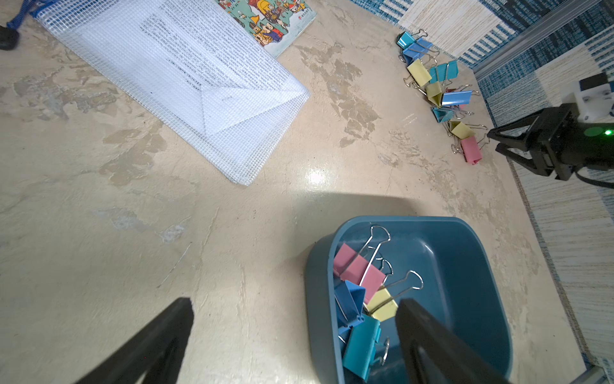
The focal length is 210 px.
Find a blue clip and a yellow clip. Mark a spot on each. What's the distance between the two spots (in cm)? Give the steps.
Blue clip: at (348, 292), depth ≈ 20.6 cm
Yellow clip: at (421, 75), depth ≈ 46.1 cm
Gap across the image ≈ 38.5 cm
Depth gap = 46.1 - 20.6 = 25.5 cm
Distance = √(gap across the image² + depth gap²) = √(38.5² + 25.5²) = 46.2 cm
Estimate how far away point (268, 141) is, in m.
0.253
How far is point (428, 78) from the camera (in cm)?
46.1
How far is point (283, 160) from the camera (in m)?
0.261
